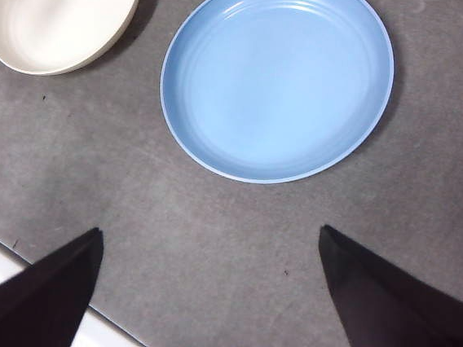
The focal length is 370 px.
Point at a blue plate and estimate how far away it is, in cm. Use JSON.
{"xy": [279, 74], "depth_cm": 33.8}
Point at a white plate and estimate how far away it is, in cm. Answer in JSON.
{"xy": [64, 12], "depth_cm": 41.7}
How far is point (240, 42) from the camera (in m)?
0.36
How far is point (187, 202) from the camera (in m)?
0.34
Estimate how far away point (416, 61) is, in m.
0.32
